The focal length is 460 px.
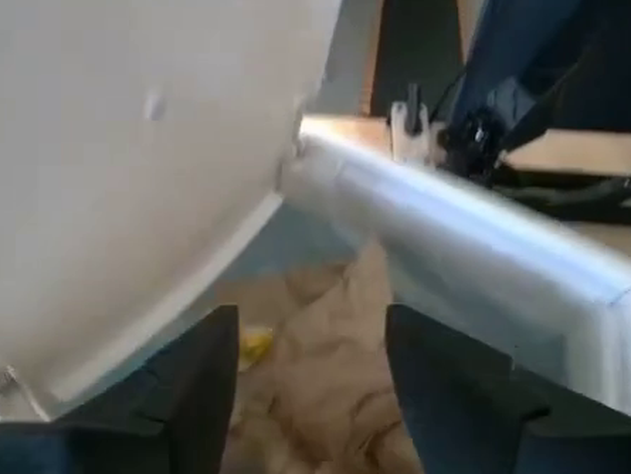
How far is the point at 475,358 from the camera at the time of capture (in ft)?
0.256

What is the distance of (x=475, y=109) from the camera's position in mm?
513

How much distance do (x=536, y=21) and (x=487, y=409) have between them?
0.443m

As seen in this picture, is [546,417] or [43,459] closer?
[43,459]

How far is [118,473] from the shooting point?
0.041 m

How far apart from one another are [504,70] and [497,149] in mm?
86

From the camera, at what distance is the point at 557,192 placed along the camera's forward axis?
1.996 feet

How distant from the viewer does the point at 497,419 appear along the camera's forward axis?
6.5cm

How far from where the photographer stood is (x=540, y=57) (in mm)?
433

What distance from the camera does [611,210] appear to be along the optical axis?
603 mm

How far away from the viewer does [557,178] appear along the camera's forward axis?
0.625m

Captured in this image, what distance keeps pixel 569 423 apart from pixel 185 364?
5.3 cm

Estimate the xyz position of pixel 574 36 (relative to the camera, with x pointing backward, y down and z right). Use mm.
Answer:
(-409, -168, 216)

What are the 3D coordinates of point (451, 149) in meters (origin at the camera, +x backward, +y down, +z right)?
(-0.570, -0.104, 0.161)

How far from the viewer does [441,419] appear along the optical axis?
3.17 inches

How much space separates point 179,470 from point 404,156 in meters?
0.602

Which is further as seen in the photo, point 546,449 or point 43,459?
point 546,449

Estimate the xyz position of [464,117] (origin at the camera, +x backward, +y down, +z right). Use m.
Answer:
(-0.533, -0.134, 0.164)

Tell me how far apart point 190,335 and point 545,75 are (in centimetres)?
45.5
